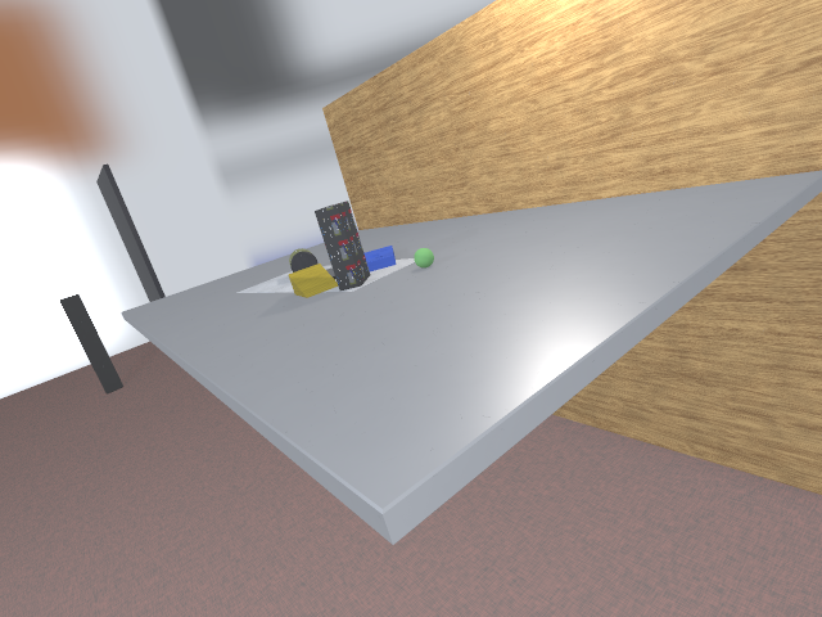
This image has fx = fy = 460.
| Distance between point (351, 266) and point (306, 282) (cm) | 14.6 |
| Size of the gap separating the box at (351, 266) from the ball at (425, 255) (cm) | 11.9 |
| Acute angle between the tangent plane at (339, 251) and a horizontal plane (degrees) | 90 |
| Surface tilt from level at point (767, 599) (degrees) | 0 |
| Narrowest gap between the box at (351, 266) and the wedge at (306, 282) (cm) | 1.7 |
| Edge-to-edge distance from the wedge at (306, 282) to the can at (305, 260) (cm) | 17.1 |
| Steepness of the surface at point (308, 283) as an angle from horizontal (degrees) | 30 |
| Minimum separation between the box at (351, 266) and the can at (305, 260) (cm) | 23.7 |
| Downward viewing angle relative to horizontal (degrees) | 16 |
